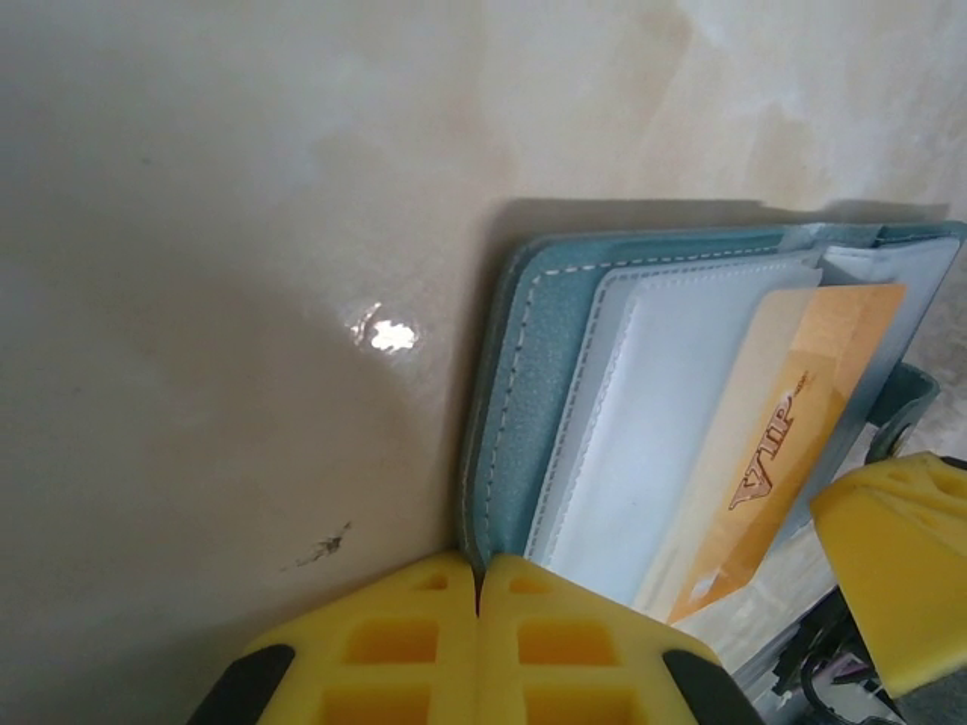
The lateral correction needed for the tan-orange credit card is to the right.
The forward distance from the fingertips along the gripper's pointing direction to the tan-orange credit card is forty-one millimetres.
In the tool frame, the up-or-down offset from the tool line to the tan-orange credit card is twenty-eight millimetres up.
